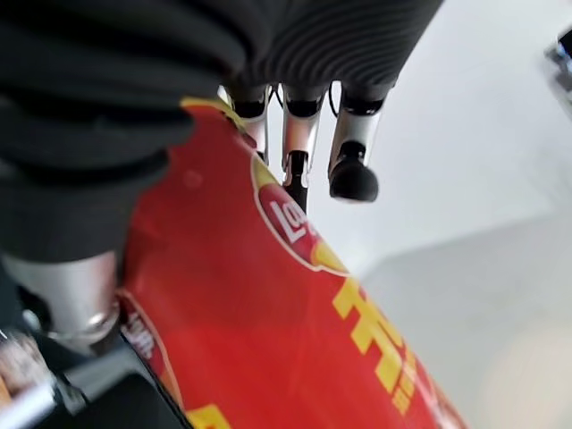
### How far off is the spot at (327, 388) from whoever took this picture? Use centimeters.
8.0

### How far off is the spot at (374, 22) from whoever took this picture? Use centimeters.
6.6

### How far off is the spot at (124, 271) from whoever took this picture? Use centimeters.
8.3

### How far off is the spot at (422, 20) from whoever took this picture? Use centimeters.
6.8

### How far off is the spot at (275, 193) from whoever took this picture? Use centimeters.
9.7

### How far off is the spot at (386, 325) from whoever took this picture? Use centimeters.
9.8

